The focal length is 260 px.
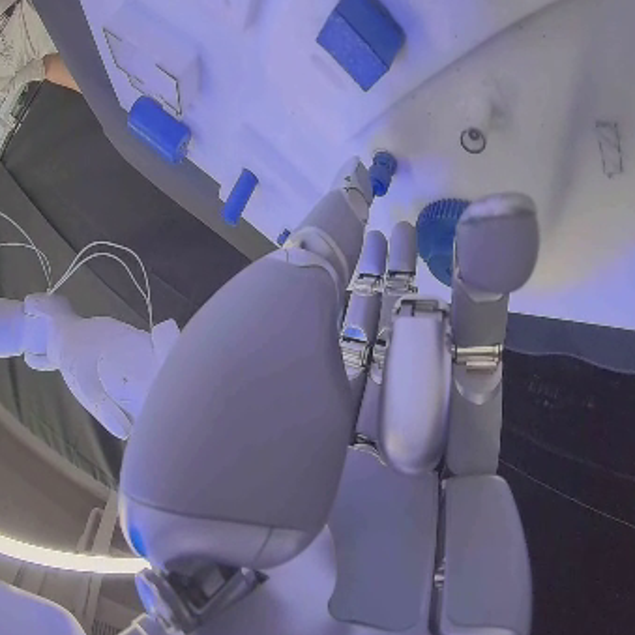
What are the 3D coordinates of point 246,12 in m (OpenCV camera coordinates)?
(-0.028, -0.100, 0.072)

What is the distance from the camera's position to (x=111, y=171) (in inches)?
34.66

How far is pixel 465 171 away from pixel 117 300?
1.279m

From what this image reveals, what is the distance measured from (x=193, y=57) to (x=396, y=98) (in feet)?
0.402

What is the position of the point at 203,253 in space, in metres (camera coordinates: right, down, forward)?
(-0.535, -0.236, 1.105)

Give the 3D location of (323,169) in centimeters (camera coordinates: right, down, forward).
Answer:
(0.4, -7.8, 15.6)

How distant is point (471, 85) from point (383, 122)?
0.045 m

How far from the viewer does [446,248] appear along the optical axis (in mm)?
123

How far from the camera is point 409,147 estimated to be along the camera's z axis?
0.348 feet

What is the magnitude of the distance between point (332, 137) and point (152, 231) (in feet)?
3.876

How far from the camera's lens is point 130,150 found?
1.450 feet

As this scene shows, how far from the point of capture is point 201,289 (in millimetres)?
1116

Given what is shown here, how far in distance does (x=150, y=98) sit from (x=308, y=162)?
16.6 centimetres

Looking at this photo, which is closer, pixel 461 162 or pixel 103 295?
pixel 461 162

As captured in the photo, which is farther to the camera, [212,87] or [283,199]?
[283,199]

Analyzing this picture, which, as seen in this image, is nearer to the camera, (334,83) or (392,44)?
(392,44)

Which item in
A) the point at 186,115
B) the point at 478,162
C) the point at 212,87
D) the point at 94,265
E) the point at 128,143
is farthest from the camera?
the point at 94,265

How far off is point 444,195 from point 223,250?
45.53 inches

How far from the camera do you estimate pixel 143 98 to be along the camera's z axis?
167 millimetres

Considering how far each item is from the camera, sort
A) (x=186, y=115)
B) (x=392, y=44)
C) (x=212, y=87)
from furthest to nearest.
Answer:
(x=186, y=115) → (x=212, y=87) → (x=392, y=44)

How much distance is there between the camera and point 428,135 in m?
0.095

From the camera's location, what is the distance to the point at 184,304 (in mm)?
1083

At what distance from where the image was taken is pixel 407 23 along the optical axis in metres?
0.054
